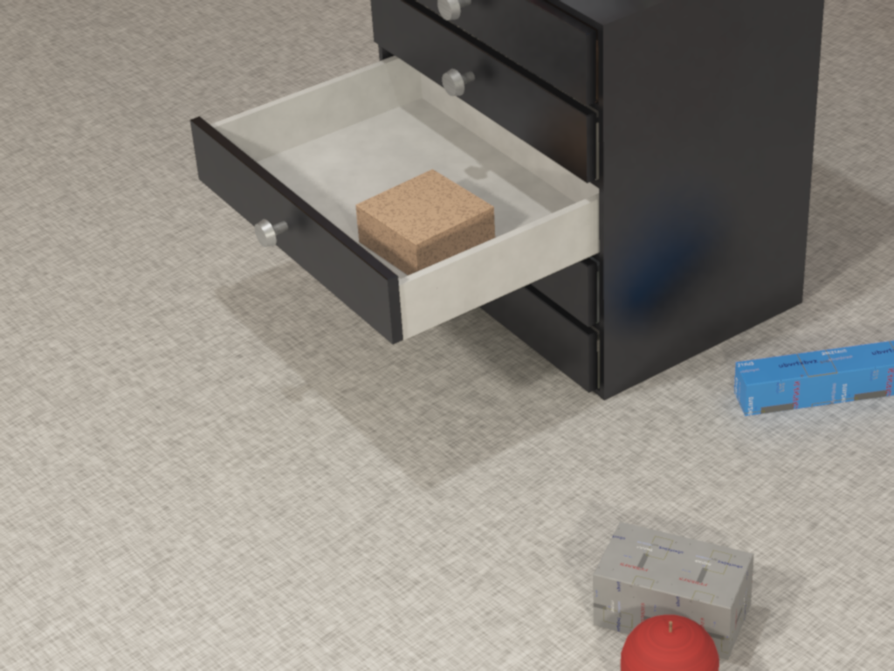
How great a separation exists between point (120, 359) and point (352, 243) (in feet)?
1.350

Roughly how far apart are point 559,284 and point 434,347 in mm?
190

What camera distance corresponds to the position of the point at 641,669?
1.583m

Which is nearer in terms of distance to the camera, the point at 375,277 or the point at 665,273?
the point at 375,277

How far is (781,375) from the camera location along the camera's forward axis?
1919 mm

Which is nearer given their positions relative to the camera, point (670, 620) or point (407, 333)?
point (670, 620)

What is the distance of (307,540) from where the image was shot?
1818 mm

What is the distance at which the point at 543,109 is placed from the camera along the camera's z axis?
1.827 m

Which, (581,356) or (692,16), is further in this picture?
(581,356)

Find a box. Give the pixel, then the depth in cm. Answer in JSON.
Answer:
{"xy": [423, 222], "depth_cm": 184.1}

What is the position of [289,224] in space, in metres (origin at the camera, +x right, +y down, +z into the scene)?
(-0.153, -0.107, 1.859)

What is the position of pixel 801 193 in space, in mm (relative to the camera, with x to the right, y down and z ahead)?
(370, -148, 1992)

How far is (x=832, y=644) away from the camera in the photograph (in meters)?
1.675

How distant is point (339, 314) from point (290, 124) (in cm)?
22.0

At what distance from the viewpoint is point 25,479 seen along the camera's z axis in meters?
1.912

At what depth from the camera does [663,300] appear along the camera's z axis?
1943mm

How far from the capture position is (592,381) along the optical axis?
77.02 inches

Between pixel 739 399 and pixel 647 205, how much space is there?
23.3cm
